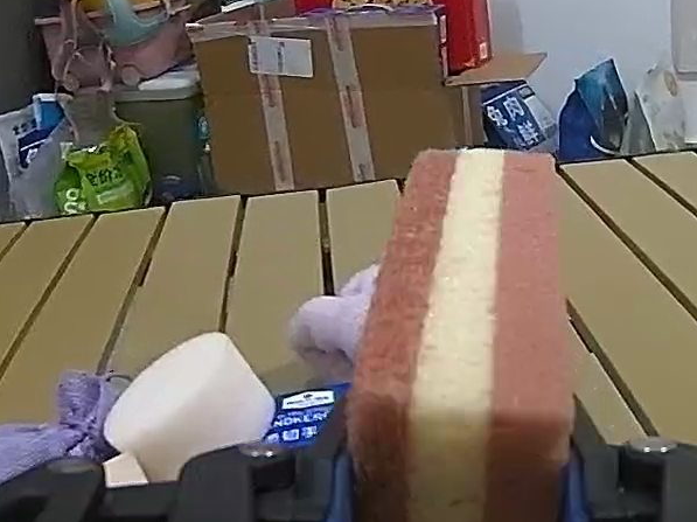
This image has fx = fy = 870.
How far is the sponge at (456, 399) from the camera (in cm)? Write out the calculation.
True span ≈ 2.9 cm
Edges: (348, 399), (572, 399)
Apparent span = 572 - 348 = 224 px
Depth = focal length × true span / apparent span = 870 × 2.9 / 224 = 11.3 cm
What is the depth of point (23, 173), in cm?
184.3
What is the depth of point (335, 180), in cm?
170.3
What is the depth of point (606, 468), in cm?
10.9
